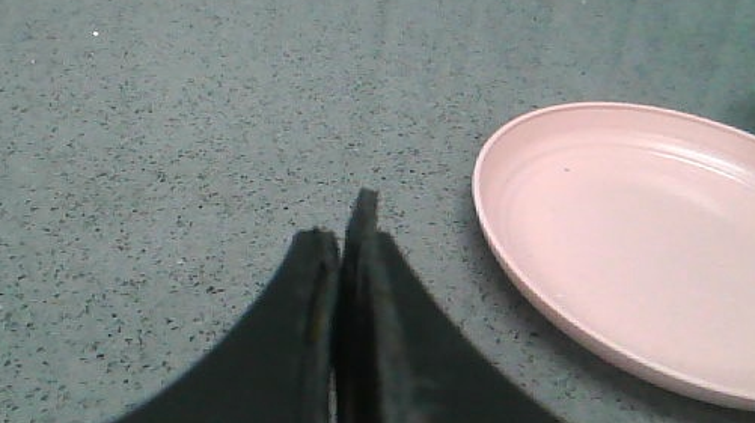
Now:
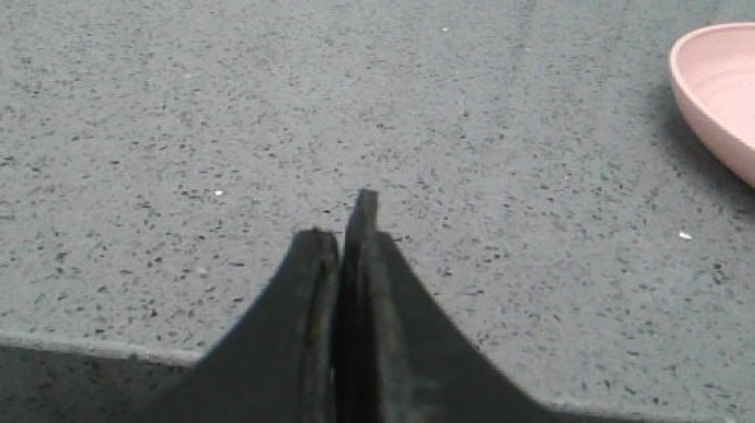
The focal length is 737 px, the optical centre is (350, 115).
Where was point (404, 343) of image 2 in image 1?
on the gripper
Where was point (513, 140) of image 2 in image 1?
hidden
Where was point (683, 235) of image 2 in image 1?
hidden
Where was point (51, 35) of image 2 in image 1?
out of view
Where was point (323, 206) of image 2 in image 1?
hidden
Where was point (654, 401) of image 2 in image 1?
out of view
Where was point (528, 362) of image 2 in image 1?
out of view
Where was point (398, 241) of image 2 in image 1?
out of view
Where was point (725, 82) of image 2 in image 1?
[531, 168]
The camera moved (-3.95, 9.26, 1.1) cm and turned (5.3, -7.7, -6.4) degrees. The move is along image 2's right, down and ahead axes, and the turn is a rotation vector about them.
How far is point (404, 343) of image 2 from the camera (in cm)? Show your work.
Match in image 1: it moves with the camera, so can't triangulate
Depth: about 8.1 cm
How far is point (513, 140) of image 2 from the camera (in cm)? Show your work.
Match in image 1: hidden, so can't triangulate
Depth: about 29.9 cm
